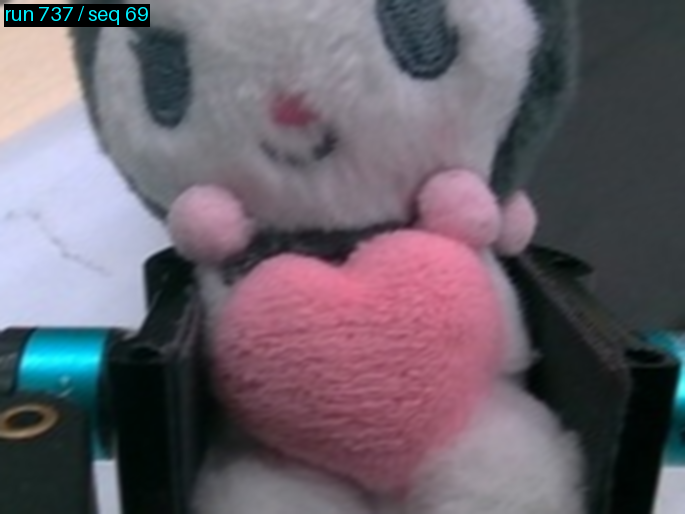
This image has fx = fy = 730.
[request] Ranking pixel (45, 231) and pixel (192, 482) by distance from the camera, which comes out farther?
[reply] pixel (45, 231)
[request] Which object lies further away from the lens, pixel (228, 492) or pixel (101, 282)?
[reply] pixel (101, 282)
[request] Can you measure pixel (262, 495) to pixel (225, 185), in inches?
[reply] 1.3
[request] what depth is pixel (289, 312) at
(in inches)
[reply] 2.5
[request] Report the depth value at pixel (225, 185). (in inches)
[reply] 2.7
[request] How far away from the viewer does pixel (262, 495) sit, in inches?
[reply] 2.9
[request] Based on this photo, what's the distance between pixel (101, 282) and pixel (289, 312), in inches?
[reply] 6.9
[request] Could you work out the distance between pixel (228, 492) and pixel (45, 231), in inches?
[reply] 7.2
